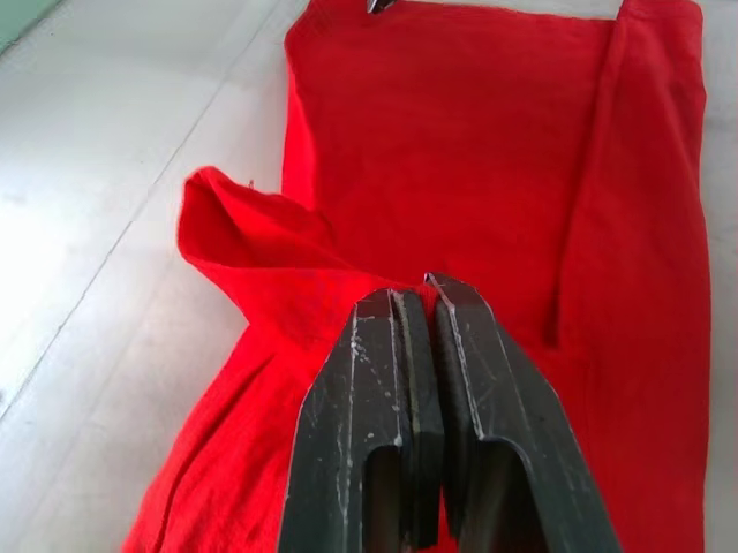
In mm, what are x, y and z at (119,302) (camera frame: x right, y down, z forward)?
(-110, 12, 197)

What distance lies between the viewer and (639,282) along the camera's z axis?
176 millimetres

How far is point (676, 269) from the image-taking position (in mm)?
182

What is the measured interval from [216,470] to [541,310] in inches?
4.99

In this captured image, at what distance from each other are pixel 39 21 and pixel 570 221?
15.44 inches

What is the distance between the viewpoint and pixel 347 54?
263 mm

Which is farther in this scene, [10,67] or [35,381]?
[10,67]

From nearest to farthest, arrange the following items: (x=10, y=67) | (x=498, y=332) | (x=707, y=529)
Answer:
(x=498, y=332) → (x=707, y=529) → (x=10, y=67)

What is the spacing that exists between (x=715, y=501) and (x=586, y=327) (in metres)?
0.066

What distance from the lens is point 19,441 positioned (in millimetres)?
170

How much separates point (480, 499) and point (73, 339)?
0.193 metres

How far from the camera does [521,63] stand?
0.251m

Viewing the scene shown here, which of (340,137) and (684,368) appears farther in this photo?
(340,137)

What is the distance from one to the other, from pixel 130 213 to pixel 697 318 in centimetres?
25.4

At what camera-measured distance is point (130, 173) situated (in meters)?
0.239

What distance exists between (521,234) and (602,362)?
6.1 centimetres

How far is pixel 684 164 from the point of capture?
20.6 centimetres

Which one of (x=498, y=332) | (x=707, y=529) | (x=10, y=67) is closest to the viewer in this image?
(x=498, y=332)

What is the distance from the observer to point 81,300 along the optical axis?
19.9 cm

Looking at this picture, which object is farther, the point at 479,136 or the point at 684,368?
the point at 479,136

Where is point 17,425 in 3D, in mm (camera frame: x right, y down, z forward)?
(-137, 59, 173)

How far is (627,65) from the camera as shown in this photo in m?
0.244

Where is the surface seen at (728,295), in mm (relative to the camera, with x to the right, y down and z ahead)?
(151, 9, 188)
